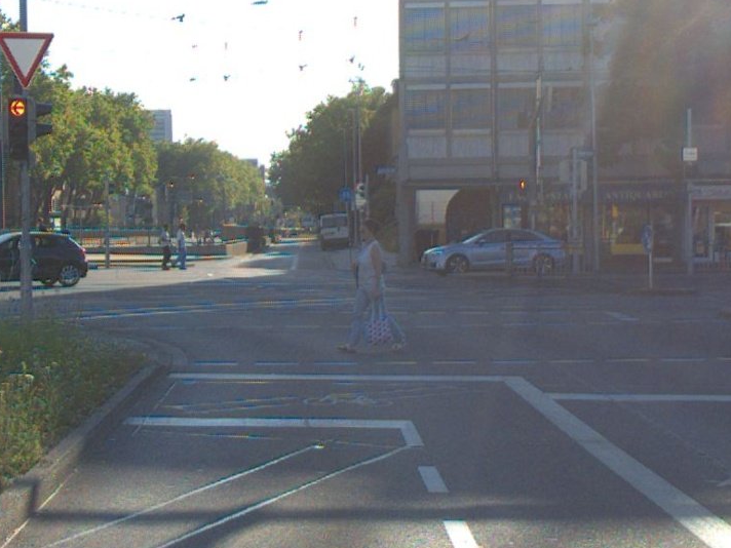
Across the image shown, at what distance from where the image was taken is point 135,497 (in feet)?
31.2

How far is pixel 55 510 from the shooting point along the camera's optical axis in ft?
29.5

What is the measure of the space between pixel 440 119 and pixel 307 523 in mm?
57440

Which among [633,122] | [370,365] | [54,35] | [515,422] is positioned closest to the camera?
[515,422]

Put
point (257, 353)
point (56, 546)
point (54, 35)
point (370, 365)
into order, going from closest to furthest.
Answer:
point (56, 546)
point (370, 365)
point (257, 353)
point (54, 35)

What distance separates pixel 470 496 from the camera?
975 cm

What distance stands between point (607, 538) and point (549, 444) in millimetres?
3634

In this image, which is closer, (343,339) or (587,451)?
(587,451)

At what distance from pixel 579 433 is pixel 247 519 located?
176 inches

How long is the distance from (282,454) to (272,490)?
153 centimetres

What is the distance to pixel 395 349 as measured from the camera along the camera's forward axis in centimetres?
2079

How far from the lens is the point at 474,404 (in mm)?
14707

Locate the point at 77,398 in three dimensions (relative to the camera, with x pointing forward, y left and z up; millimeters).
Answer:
(12456, 2180, -898)

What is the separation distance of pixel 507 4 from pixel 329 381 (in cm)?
5030

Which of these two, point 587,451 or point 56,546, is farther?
point 587,451

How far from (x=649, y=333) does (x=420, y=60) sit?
42.7 metres

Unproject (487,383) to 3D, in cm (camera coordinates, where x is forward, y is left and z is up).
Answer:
(1666, -121, -103)

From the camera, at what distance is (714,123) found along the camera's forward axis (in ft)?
214

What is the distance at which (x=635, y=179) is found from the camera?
2512 inches

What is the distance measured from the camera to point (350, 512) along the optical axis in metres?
9.13

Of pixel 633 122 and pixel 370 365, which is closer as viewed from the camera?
pixel 370 365

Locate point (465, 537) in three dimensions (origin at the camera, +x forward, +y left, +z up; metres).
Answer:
(8.46, -0.50, -1.27)

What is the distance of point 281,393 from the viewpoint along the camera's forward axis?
15543 millimetres
